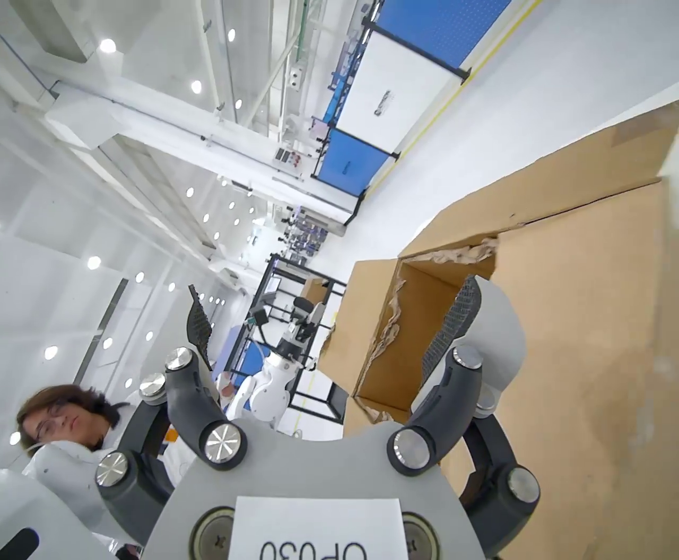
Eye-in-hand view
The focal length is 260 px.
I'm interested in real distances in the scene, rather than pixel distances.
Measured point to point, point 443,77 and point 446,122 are two feet apart.
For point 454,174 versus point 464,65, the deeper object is point 464,65.
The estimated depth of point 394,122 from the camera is eleven feet.
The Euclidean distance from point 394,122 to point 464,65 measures three feet.
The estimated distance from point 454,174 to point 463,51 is four feet.
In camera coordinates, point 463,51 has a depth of seven feet.
